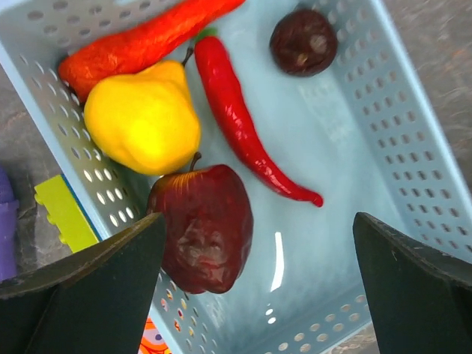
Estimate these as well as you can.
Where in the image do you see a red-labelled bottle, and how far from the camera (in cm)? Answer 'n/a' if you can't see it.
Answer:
n/a
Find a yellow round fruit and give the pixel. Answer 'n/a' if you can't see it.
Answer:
(x=142, y=119)
